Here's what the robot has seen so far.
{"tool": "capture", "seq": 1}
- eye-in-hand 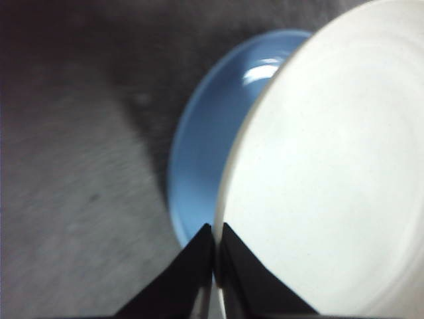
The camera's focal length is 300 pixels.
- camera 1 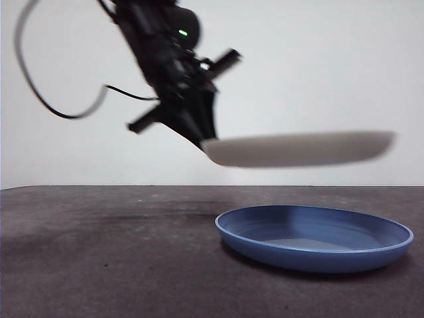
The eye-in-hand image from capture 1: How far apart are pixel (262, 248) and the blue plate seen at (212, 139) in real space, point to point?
0.104 meters
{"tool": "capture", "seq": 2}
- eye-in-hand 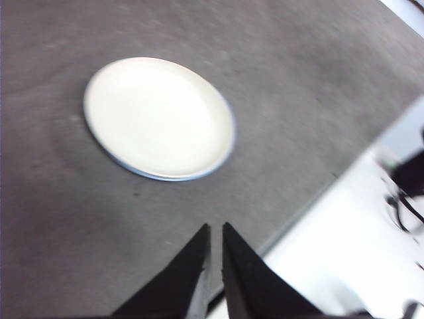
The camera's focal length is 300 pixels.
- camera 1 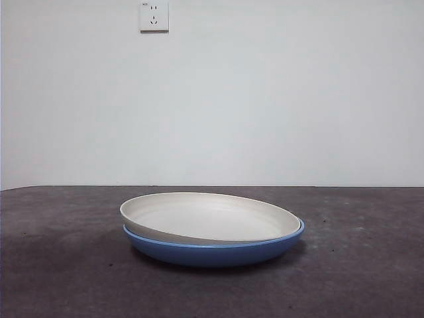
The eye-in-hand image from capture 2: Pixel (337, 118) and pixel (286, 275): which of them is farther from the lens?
Pixel (337, 118)
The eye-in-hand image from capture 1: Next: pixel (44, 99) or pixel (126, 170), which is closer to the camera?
Pixel (44, 99)
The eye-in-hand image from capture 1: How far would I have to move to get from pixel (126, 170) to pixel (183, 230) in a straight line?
0.060 meters
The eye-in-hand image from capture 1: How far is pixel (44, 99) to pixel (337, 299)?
0.212 meters
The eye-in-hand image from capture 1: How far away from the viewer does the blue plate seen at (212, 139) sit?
0.222 meters
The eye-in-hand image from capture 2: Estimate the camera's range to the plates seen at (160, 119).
0.444 meters
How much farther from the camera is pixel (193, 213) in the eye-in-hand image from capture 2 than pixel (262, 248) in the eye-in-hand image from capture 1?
0.256 meters
